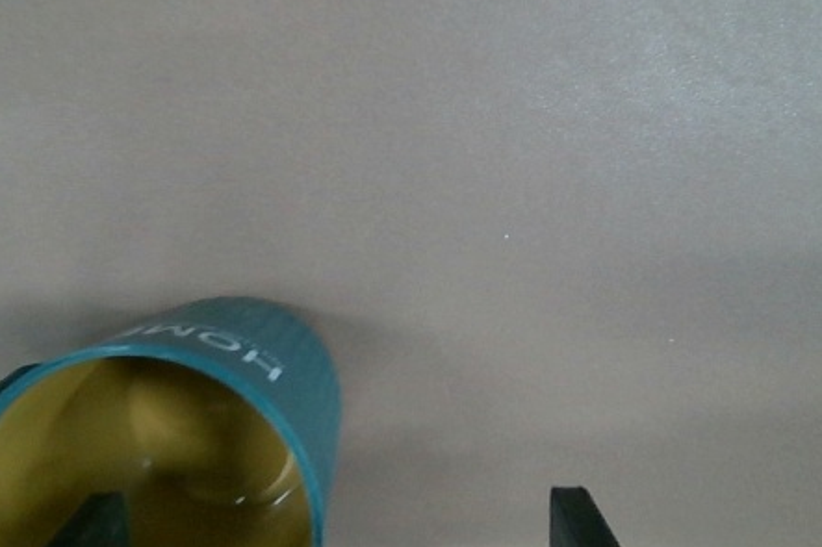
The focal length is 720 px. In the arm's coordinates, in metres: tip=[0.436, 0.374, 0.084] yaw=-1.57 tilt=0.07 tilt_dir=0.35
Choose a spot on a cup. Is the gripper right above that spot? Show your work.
Cup: pixel (203, 412)
Where the gripper would land: (357, 410)
Offset right in the picture ≈ -0.049 m
Offset up in the picture ≈ 0.002 m
Picture right, in the arm's axes = (cos(yaw), sin(yaw)) = (cos(-1.57), sin(-1.57)) = (0.001, -1.000)
Picture up, in the arm's axes = (-sin(yaw), cos(yaw)) = (1.000, 0.001)
Move = offset right × picture right + offset up × picture up = -0.049 × (0.001, -1.000) + 0.002 × (1.000, 0.001) = (0.002, 0.049) m
Target = tip + move = (0.436, 0.374) + (0.002, 0.049) = (0.438, 0.423) m
Distance to move = √(0.002² + 0.049²) = 0.049 m
Lined up (within 0.02 m)? 0.049 ≥ 0.02, so no
